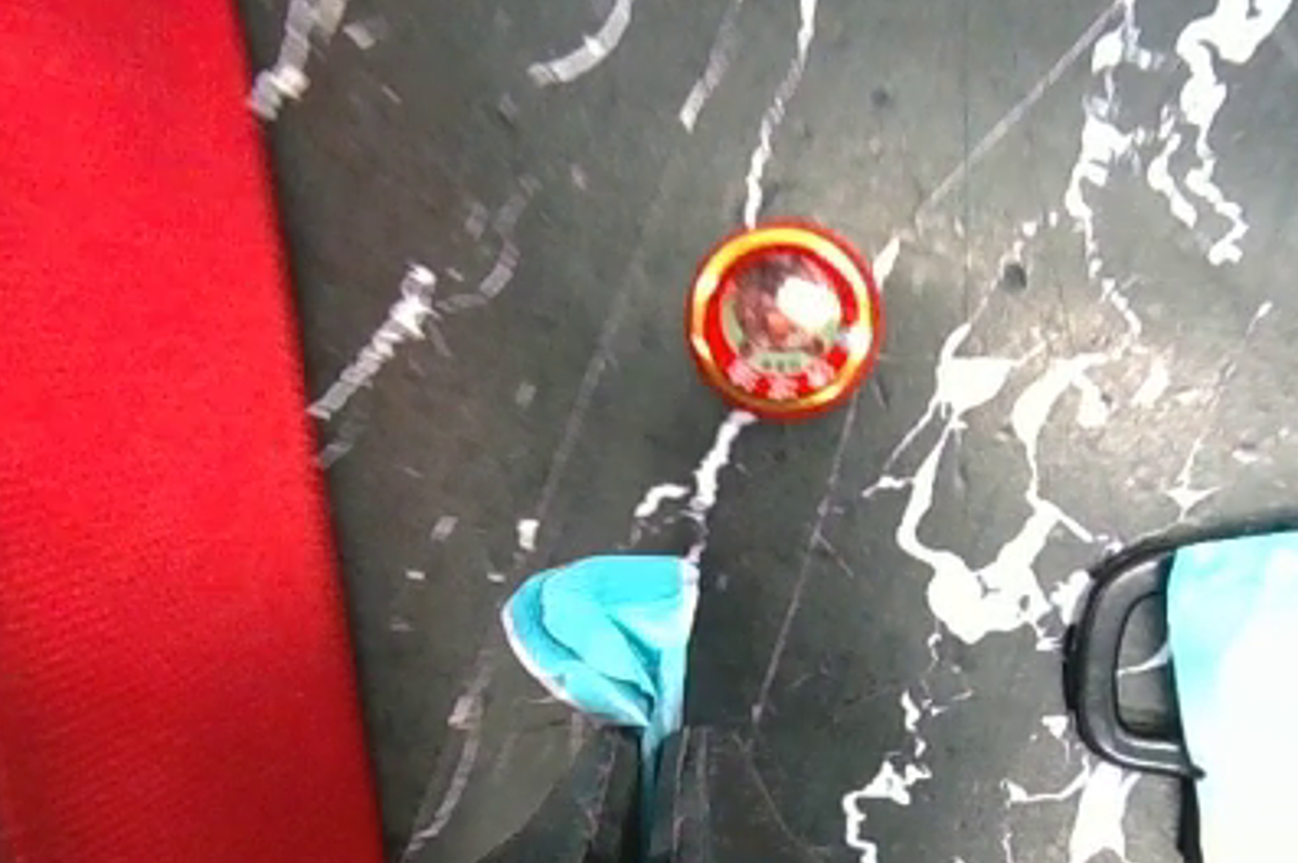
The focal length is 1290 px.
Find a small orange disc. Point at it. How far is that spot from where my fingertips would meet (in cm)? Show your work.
Where the fingertips would meet: pixel (654, 752), depth ≈ 14.9 cm
Small orange disc: pixel (783, 308), depth ≈ 16.9 cm
Ahead = object depth - fingertip depth = 16.9 - 14.9 = 2.0 cm
Right of the fingertips ≈ 1.6 cm
Down from the fingertips ≈ -5.6 cm
Straight-line distance = sqrt(ahead^2 + right^2 + down^2) = sqrt(2.0^2 + 1.6^2 + (-5.6)^2) = 6.2 cm
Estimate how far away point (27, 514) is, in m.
0.123
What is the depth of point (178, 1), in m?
0.161
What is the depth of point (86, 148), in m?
0.137
